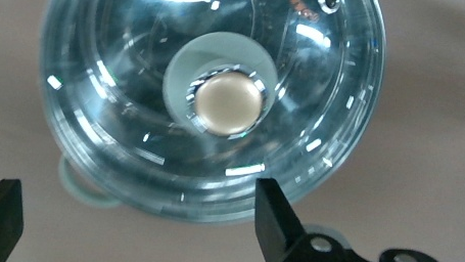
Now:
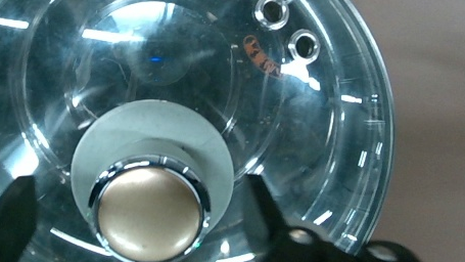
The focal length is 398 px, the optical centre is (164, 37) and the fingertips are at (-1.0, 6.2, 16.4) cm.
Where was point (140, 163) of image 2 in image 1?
[222, 70]
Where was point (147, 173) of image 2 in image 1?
[227, 76]
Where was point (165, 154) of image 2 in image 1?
[238, 63]
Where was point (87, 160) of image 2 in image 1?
[180, 72]
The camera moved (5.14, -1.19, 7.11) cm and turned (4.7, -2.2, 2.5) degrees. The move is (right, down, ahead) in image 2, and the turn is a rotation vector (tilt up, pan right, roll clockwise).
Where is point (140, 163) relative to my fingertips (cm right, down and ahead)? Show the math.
Match in image 1: (222, 70)
Lens distortion: small
Corrected for the turn = (222, 70) rotated by (-4.7, 2.2, -2.5) degrees = (241, 101)
Disparity in x = 241 - 140 = 101 px
Pixels from centre = 241 - 164 = 77 px
Depth = (focal length · move right - pixels from centre · move ahead) / disparity = (398 · 5.14 - 77 · 7.11) / 101 = (2045.72 - 547.47) / 101 = 1498.25 / 101 = 14.8 cm
Right of the camera = (x - centre x) · depth / focal length = (140 - 164) · 14.8 / 398 = -0.9 cm
Down from the camera = (y - centre y) · depth / focal length = (163 - 37) · 14.8 / 398 = 4.7 cm
From the fingertips = (right, down, depth) - fingertips = (-0.9, 4.7, 14.8) - (-1.0, 6.2, 16.4) = (0.1, -1.5, -1.6) cm
Between the fingers? maybe
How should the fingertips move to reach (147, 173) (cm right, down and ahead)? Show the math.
Match in image 1: (227, 76)
Lens distortion: small
Corrected for the turn = (227, 76) rotated by (-4.7, 2.2, -2.5) degrees = (246, 106)
Disparity in x = 246 - 147 = 99 px
Pixels from centre = 246 - 164 = 82 px
Depth = (focal length · move right - pixels from centre · move ahead) / disparity = (398 · 5.14 - 82 · 7.11) / 99 = (2045.72 - 583.02) / 99 = 1462.7 / 99 = 14.8 cm
Right of the camera = (x - centre x) · depth / focal length = (147 - 164) · 14.8 / 398 = -0.6 cm
Down from the camera = (y - centre y) · depth / focal length = (173 - 37) · 14.8 / 398 = 5.1 cm
From the fingertips = (right, down, depth) - fingertips = (-0.6, 5.1, 14.8) - (-1.0, 6.2, 16.4) = (0.4, -1.1, -1.6) cm
Between the fingers? maybe
